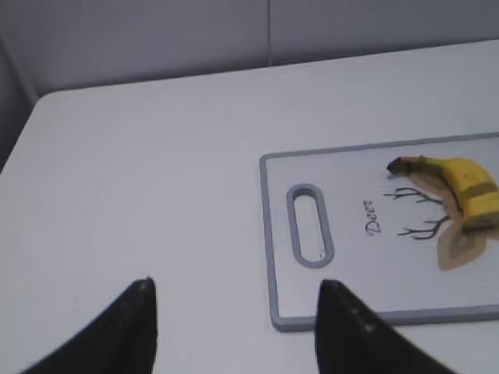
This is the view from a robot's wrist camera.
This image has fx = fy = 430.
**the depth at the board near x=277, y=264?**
16.6 inches

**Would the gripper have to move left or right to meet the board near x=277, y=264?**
right

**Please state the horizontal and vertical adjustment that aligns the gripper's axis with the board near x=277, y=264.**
1.8 inches to the right; 5.4 inches down

